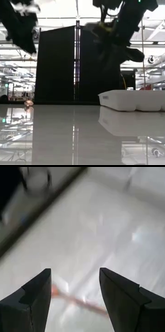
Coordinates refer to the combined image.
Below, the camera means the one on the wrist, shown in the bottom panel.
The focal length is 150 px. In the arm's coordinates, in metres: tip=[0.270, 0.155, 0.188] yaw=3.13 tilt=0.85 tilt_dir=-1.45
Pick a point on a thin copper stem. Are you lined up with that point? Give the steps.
Thin copper stem: pixel (77, 300)
Going straight down, the gripper lands at: (83, 308)
Error right in the image ≈ -0.010 m
Error up in the image ≈ 0.015 m
Image right, in the arm's axes = (cos(yaw), sin(yaw)) = (cos(3.13), sin(3.13)) = (-1.000, 0.012)
Image up, in the arm's axes = (-sin(yaw), cos(yaw)) = (-0.012, -1.000)
Move = error right × image right + error up × image up = -0.010 × (-1.000, 0.012) + 0.015 × (-0.012, -1.000) = (0.010, -0.015) m
New position = tip + move = (0.270, 0.155) + (0.010, -0.015) = (0.280, 0.140) m
Length of the move = √(0.010² + (-0.015)²) = 0.018 m
Lined up (within 0.02 m)? 0.018 < 0.02, so yes
